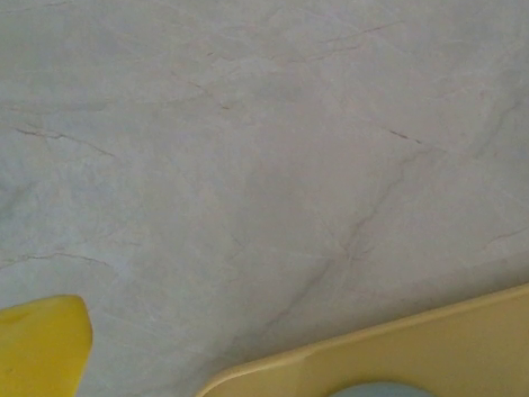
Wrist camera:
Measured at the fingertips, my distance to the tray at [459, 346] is 16cm.
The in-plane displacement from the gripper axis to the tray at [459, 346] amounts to 8cm right and 11cm down.
